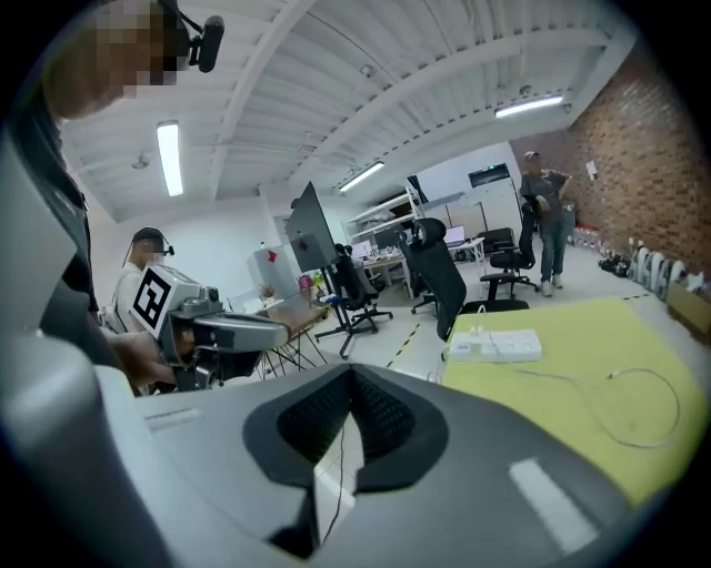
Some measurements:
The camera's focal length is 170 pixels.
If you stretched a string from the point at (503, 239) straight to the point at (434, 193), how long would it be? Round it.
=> 3.9 m.
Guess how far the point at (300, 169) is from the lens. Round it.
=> 2.7 m.
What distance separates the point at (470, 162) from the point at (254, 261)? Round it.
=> 8.3 m.
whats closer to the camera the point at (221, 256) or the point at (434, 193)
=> The point at (221, 256).
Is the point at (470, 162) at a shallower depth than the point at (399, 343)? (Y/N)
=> N.
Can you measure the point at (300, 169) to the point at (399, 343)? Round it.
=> 3.3 m.
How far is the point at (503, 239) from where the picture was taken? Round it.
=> 2.9 m.
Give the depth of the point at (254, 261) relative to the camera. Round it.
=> 2.2 m.
